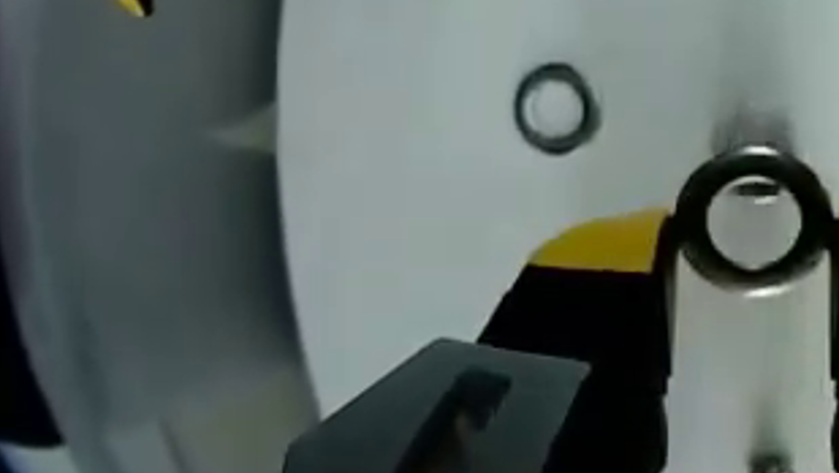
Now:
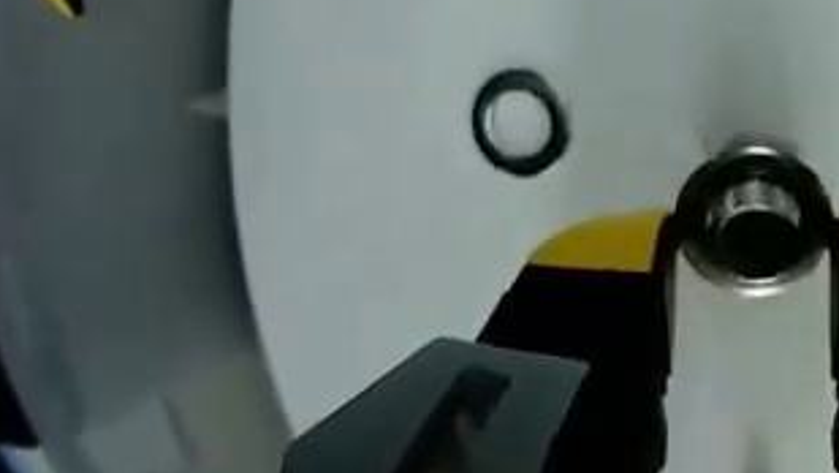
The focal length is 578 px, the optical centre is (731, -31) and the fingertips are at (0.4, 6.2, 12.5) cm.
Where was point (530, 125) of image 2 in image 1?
[565, 110]
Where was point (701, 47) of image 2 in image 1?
[711, 47]
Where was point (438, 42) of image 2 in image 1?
[481, 42]
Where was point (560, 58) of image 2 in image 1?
[590, 53]
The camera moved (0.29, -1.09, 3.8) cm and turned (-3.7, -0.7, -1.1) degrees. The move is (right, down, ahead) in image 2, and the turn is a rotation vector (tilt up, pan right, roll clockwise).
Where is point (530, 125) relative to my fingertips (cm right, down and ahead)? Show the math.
Match in image 1: (565, 110)
Lens distortion: large, but it has little effect on this depth
Without the rotation = (565, 110) rotated by (3.7, 0.7, 1.1) degrees = (572, 68)
Shift in y = 68 - 125 = -57 px
Pixels from centre = 68 - (-31) = 99 px
Depth = (focal length · move down - pixels from centre · move ahead) / shift = (578 · (-1.09) - 99 · 3.8) / (-57) = (-630.02 - 376.2) / (-57) = -1006.22 / (-57) = 17.7 cm
Right of the camera ≈ -6.6 cm
Down from the camera ≈ 5.1 cm
Offset = (right, down, depth) - fingertips = (-6.6, 5.1, 17.7) - (0.4, 6.2, 12.5) = (-7.0, -1.1, 5.2) cm
Between the fingers? no
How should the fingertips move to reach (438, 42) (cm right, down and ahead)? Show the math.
Match in image 1: (481, 42)
Lens distortion: too large to triangulate
Depth by eye ≈ 17.7 cm
Right of the camera ≈ -10.0 cm
Down from the camera ≈ 2.5 cm
Offset = (right, down, depth) - fingertips = (-10.0, 2.5, 17.7) - (0.4, 6.2, 12.5) = (-10.4, -3.7, 5.2) cm
Between the fingers? no
